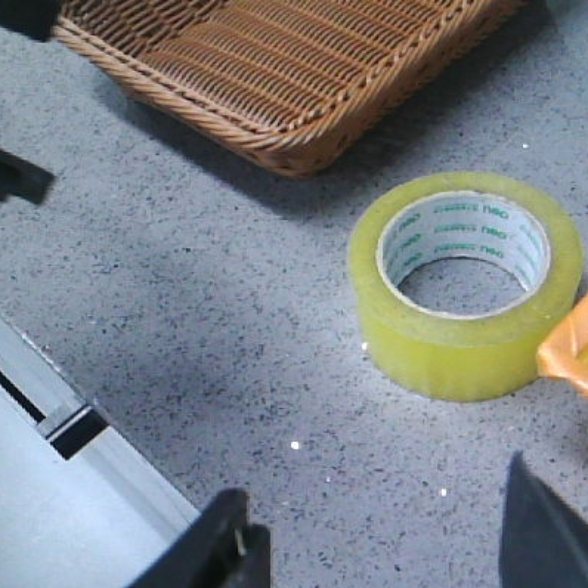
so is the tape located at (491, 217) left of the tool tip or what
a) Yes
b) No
b) No

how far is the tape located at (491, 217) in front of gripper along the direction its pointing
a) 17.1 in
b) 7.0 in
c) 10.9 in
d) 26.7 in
c) 10.9 in

